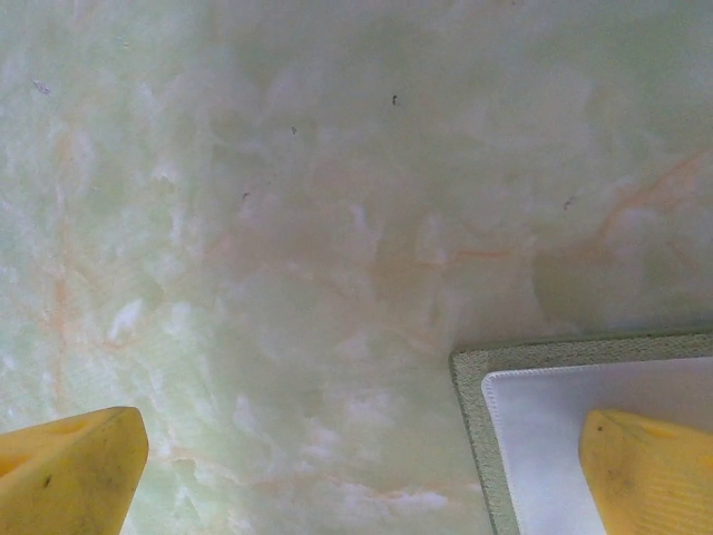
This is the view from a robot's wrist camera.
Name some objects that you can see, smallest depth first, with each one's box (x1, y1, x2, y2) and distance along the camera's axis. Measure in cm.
white cloth: [482, 357, 713, 535], 10.2 cm
green foam mat: [450, 329, 713, 535], 10.7 cm

